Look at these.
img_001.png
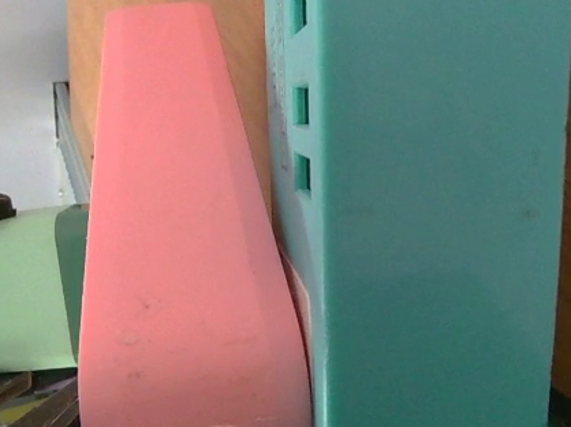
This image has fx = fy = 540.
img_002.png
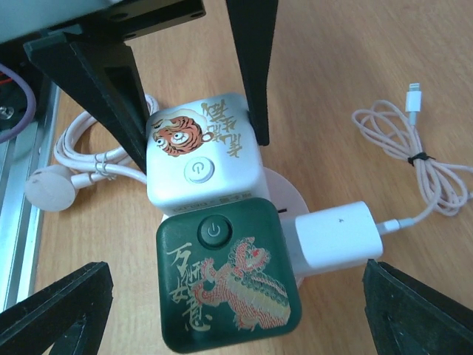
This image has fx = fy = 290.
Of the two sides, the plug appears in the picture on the right.
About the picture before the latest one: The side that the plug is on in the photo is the left.
